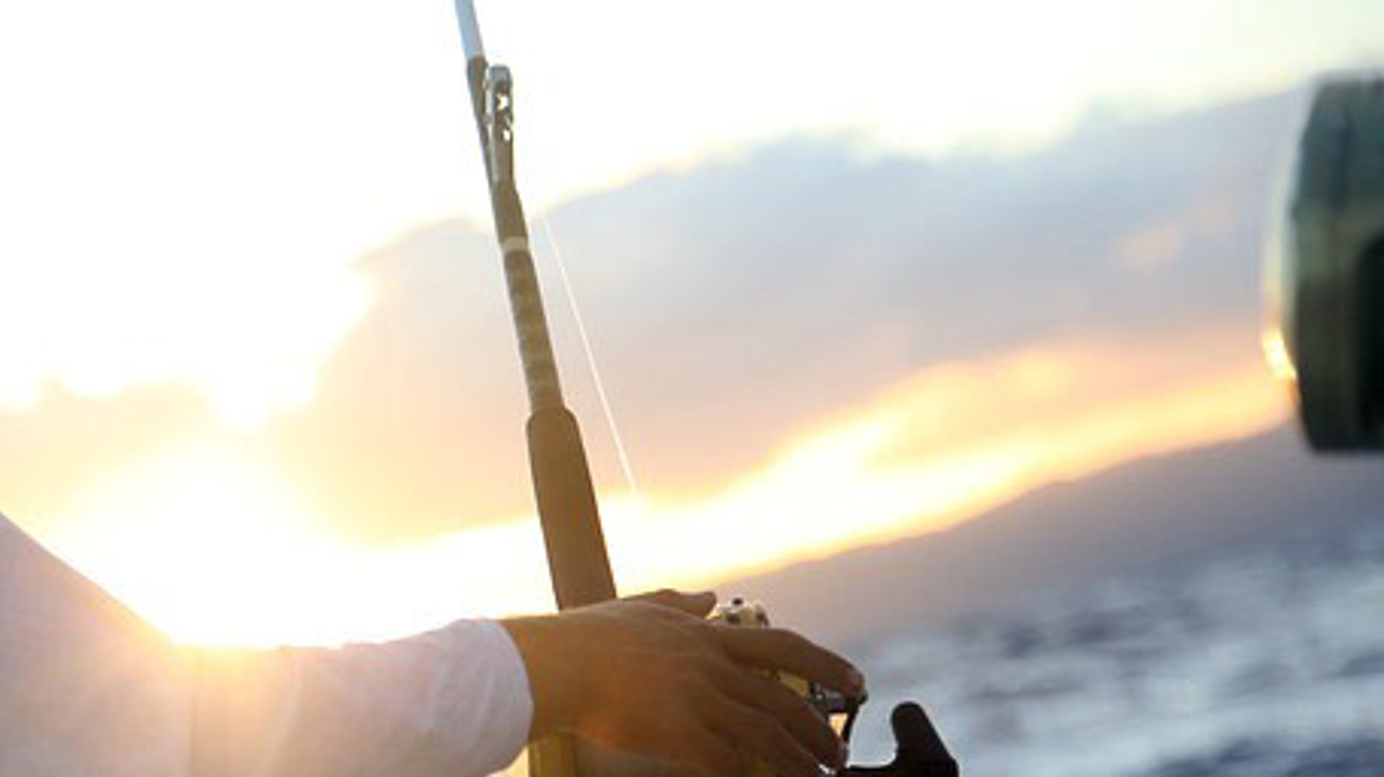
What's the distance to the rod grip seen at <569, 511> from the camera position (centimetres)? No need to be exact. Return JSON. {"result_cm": 215}
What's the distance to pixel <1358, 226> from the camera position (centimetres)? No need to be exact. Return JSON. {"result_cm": 111}
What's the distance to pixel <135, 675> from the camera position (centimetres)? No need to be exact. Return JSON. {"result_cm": 168}
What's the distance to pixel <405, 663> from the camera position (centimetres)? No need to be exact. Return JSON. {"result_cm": 171}
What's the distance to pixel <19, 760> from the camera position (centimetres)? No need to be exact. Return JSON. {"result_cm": 168}
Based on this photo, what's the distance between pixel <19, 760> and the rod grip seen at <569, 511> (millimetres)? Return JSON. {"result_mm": 557}
